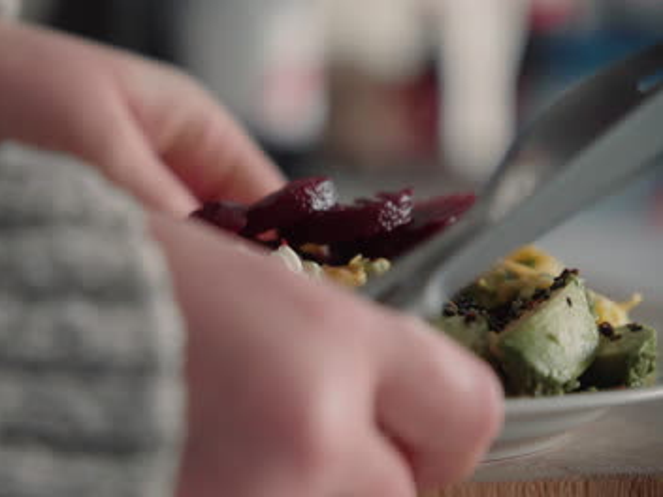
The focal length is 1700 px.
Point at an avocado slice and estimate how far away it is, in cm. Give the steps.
Pixel: (549, 341)
Edges: (513, 394), (582, 283)
Size in pixels = √((582 - 513)² + (394 - 283)²) = 131 px
Physical size ≈ 3.5 cm
Depth = focal length · physical size / size in pixels = 1700 · 3.5 / 131 = 45.4 cm
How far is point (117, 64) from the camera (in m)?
0.565
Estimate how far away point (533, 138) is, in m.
0.428
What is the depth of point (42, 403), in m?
0.323
